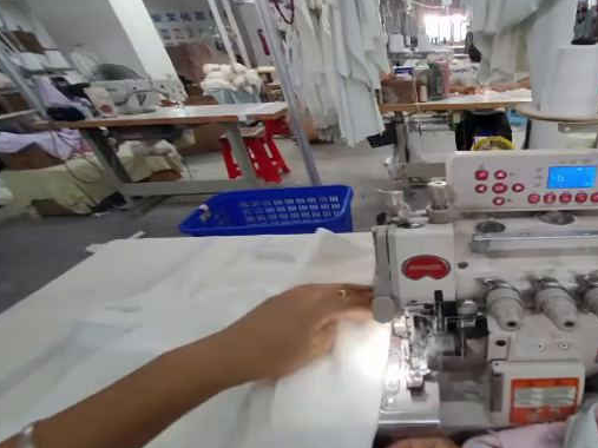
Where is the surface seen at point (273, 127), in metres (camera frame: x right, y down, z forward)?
(-0.274, -1.612, 5.062)

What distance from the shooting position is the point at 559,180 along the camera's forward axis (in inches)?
10.12

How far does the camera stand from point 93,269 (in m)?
0.78

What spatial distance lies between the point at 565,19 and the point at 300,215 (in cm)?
181.3

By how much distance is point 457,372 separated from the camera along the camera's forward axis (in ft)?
0.92

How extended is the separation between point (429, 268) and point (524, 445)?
8.03 inches

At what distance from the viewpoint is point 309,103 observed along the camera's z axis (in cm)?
284.3

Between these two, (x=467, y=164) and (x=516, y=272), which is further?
(x=467, y=164)

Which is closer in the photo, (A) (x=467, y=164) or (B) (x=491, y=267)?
(B) (x=491, y=267)

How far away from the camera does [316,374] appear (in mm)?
296

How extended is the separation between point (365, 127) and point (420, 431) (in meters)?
1.44

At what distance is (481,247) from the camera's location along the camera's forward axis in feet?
0.82

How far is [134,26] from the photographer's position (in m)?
4.25

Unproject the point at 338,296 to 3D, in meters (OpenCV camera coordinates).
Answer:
(0.034, 0.079, 0.322)

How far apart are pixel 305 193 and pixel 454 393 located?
192.5 centimetres

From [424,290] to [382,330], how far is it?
0.09 metres

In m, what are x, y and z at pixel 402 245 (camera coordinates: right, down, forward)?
(0.068, 0.019, 0.246)

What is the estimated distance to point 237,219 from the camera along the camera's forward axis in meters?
2.37

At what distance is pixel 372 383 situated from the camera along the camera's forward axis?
275mm

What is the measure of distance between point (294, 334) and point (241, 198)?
208.4 cm
